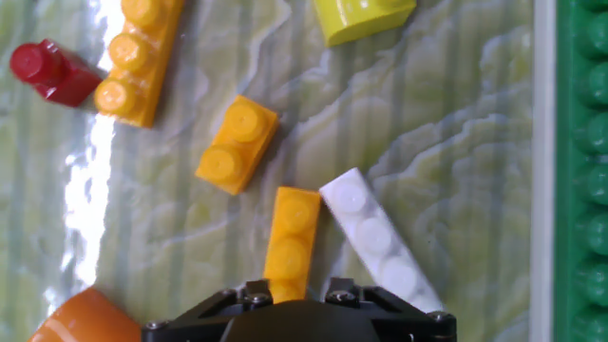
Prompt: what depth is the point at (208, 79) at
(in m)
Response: Roughly 0.321 meters.

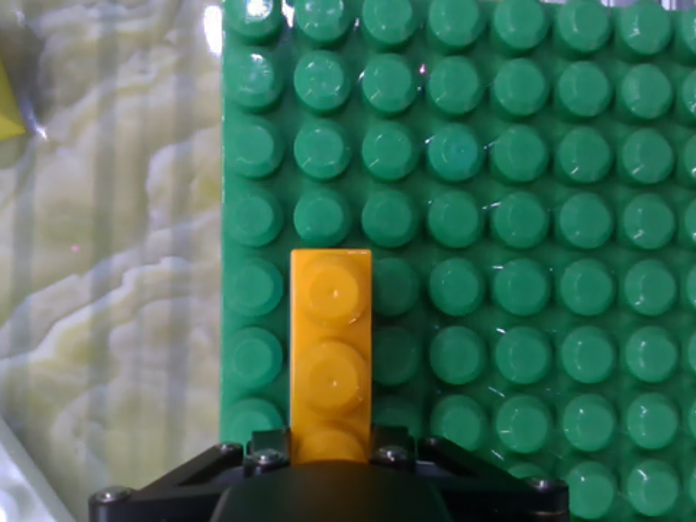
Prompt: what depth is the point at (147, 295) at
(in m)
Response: Roughly 0.345 meters.

